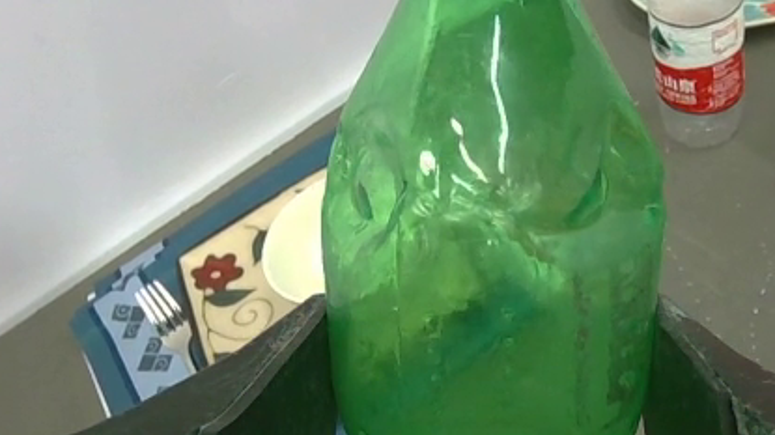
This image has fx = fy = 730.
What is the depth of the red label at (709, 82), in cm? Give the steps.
True size ≈ 6.1 cm
Opposite edges: (657, 90), (744, 78)
Apparent size = √((744 − 657)² + (90 − 78)²) = 88 px
Depth = focal length × true size / apparent size = 730 × 6.1 / 88 = 50.6 cm
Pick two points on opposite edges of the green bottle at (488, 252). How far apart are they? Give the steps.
True size ≈ 5.6 cm
Opposite edges: (324, 252), (660, 252)
Apparent size = 660 − 324 = 336 px
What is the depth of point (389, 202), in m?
0.11
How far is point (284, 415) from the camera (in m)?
0.10
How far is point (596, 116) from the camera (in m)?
0.11
